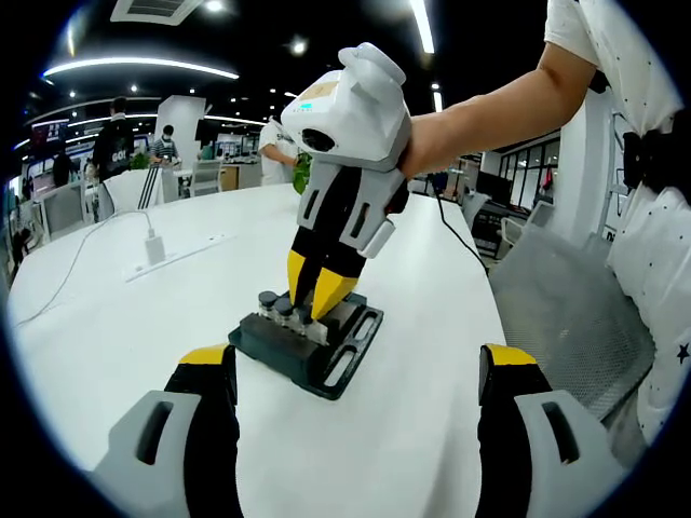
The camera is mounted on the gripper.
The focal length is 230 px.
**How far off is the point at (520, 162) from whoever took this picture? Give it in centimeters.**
463.0 cm

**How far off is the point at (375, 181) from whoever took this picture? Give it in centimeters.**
16.0 cm

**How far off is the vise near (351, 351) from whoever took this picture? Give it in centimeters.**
23.8 cm

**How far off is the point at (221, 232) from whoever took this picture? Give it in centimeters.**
53.0 cm

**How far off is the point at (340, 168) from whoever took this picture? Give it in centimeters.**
17.8 cm

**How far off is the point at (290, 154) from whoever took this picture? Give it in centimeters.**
152.7 cm

